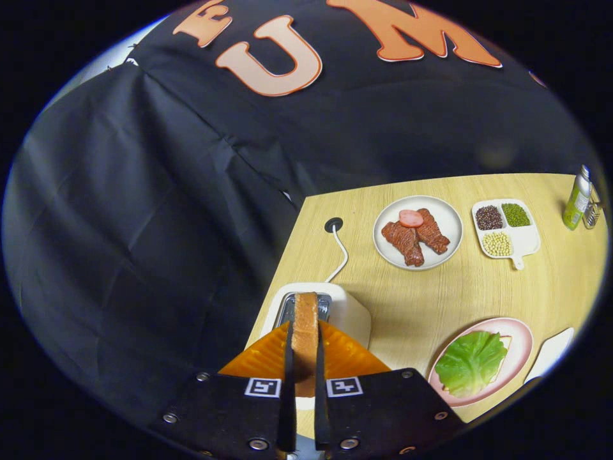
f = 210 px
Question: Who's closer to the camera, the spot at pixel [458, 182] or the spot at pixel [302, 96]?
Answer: The spot at pixel [458, 182]

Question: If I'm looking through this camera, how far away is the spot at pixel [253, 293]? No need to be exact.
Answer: 92 cm

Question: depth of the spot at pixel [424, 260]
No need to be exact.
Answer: 37 cm

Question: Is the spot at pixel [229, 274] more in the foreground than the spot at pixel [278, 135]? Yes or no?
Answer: No

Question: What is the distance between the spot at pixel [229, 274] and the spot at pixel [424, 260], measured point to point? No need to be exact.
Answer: 76 cm

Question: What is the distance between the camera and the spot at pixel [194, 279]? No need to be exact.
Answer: 72 cm

